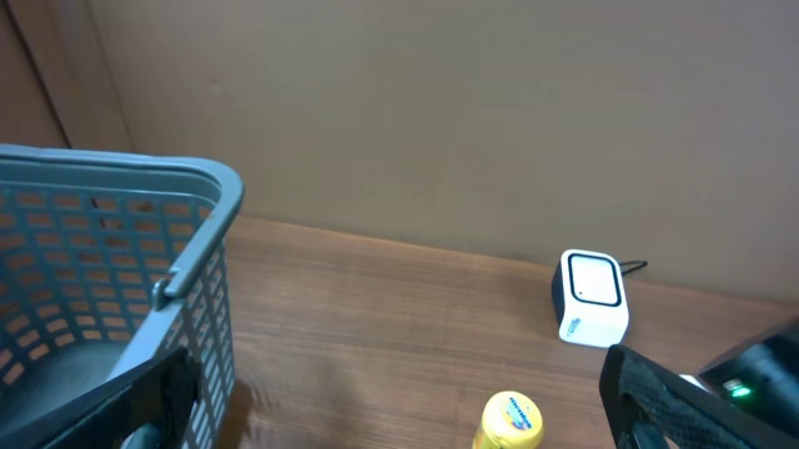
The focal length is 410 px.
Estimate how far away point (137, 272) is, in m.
0.430
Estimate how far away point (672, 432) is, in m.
0.071
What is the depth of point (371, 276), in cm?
67.7
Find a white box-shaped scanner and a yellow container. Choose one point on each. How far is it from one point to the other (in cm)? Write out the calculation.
White box-shaped scanner: pixel (589, 299), depth ~ 57.3 cm
Yellow container: pixel (512, 424), depth ~ 38.3 cm
Offset across the image ~ 18.3 cm
Depth offset = 57.3 - 38.3 = 19.0 cm
Distance = sqrt(offset across the image**2 + depth offset**2) = sqrt(18.3**2 + 19.0**2) = 26.4 cm
